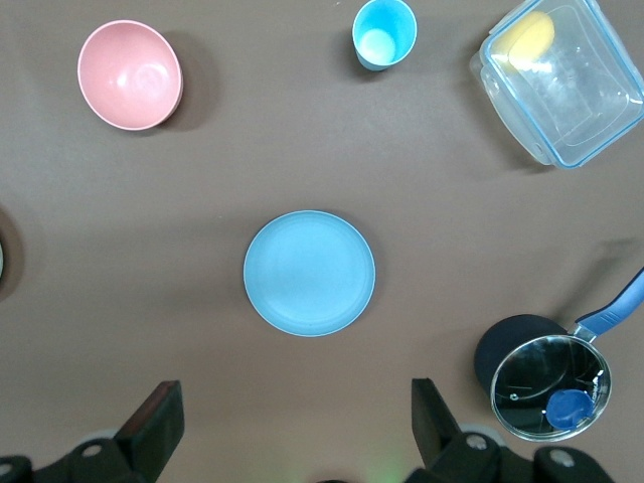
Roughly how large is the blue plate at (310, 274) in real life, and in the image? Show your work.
Real size ~ 20.3 cm
Edge pixels: (244, 273), (375, 273)
Size in the image = 375 - 244 = 131 px
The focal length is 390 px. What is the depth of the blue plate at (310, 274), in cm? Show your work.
Distance from the camera = focal length * real size / size in the image = 390 * 20.3 / 131 = 60.4 cm
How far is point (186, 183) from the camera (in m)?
0.585
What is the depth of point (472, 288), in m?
0.613
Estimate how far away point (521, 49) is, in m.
0.480
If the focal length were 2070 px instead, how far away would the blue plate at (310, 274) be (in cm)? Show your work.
Distance from the camera = focal length * real size / size in the image = 2070 * 20.3 / 131 = 320.8 cm
